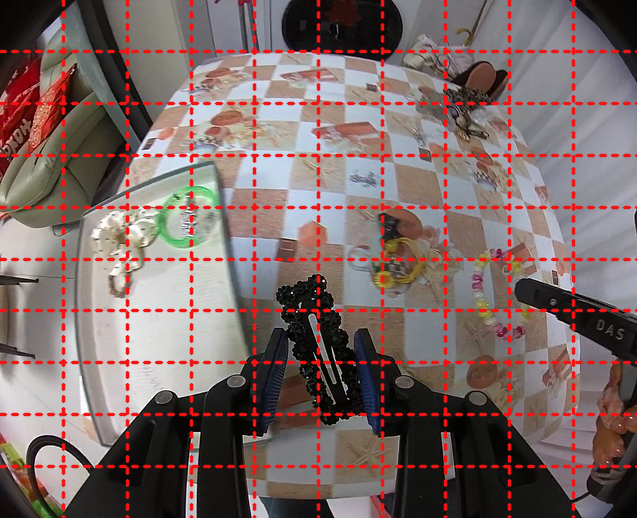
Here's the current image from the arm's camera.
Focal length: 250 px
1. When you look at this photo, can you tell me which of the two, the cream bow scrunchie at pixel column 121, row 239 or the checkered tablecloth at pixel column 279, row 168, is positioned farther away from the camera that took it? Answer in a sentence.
The checkered tablecloth is deeper.
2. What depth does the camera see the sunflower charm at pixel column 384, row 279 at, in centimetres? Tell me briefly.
Roughly 25.0 cm.
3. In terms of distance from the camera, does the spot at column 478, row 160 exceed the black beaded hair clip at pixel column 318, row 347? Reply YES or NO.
YES
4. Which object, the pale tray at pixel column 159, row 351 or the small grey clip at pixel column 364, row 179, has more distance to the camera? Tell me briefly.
the small grey clip
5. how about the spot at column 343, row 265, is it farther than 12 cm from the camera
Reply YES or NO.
YES
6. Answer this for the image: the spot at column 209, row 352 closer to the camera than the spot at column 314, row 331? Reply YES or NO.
NO
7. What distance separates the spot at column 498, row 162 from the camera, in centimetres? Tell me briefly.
33.4 cm from the camera.
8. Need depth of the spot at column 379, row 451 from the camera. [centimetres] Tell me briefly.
Somewhere near 19.8 cm.
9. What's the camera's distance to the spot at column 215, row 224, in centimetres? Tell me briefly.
Depth: 24.8 cm.
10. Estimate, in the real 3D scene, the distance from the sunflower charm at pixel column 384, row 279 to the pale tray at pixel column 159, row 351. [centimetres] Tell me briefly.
Somewhere around 24.8 cm.
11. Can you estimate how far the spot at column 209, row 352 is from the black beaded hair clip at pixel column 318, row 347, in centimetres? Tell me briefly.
15.0 cm
